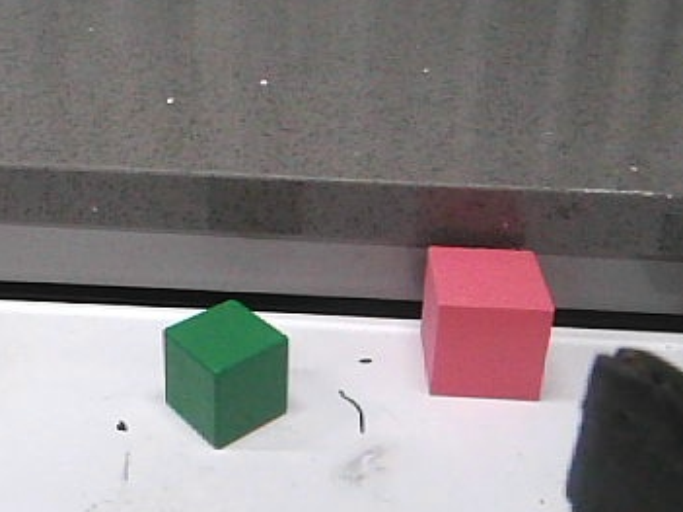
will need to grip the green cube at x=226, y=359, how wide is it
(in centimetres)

Maybe 7.3 cm.

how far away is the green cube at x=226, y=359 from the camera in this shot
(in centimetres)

Approximately 47.5 cm.

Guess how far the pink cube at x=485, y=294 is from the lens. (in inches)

About 19.9 in.

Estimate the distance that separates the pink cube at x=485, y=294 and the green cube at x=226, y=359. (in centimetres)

The distance is about 14.3 cm.

